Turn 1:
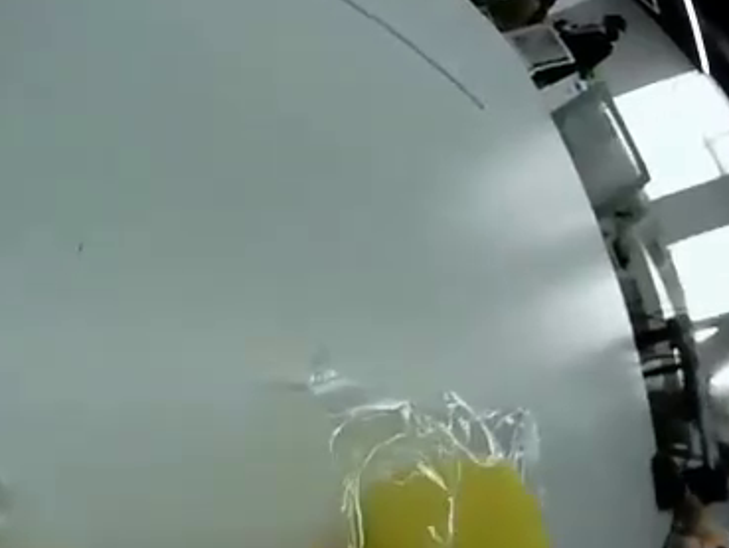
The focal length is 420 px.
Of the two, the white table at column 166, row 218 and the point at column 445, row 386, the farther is the point at column 445, row 386.
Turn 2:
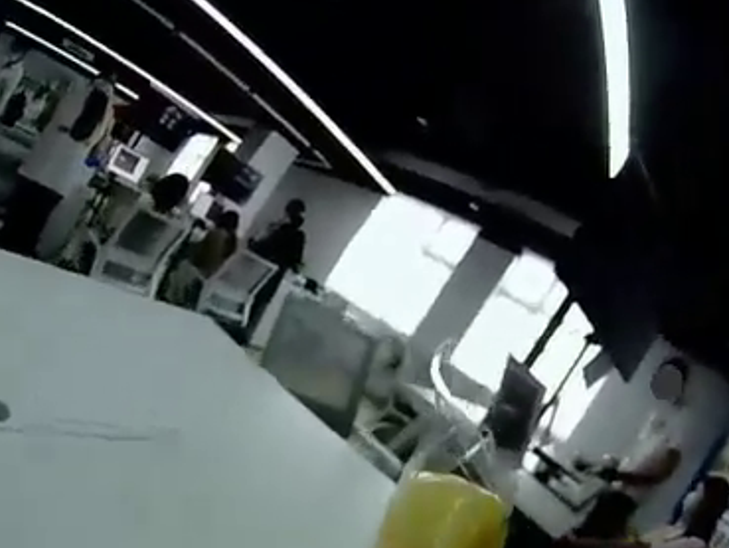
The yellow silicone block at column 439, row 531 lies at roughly 9.8 cm from the camera.
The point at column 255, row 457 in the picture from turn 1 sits 11.2 cm from the camera.
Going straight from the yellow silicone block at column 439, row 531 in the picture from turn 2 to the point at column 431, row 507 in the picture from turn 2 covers 0.8 cm.
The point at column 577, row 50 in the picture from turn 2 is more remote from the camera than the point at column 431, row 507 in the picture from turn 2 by 182.6 cm.
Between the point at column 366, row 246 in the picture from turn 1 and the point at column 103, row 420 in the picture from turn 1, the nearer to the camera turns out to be the point at column 103, row 420 in the picture from turn 1.
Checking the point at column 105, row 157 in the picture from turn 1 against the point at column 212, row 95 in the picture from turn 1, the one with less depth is the point at column 105, row 157 in the picture from turn 1.
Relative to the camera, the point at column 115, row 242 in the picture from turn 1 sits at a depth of 10.8 cm.
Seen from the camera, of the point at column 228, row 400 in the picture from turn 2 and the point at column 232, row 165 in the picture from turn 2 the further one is the point at column 232, row 165 in the picture from turn 2.
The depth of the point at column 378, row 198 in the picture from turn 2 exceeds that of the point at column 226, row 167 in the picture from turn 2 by 208.5 cm.
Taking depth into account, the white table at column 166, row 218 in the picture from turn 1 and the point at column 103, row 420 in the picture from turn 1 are 6.4 cm apart.
